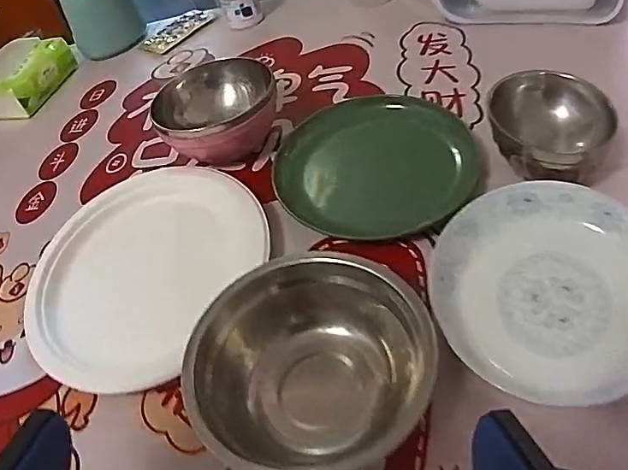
Question: Is the breadth of the green plate located at (376, 165) smaller than 9 cm?
Answer: No

Question: What is the true 3D distance from the patterned plate located at (556, 290) to the small steel bowl located at (552, 123)? Reply in plain English.
Answer: distance from the patterned plate located at (556, 290) to the small steel bowl located at (552, 123) is roughly 15.2 cm

Question: Tell me the distance between the camera and the pink bowl located at (214, 139). Reply in plain English.
Answer: The pink bowl located at (214, 139) is at a depth of 44.6 cm.

Question: I'd like the distance from the camera to the patterned plate located at (556, 290). Reply in plain English.
Answer: Seen from the camera, the patterned plate located at (556, 290) lies at a depth of 32.6 cm.

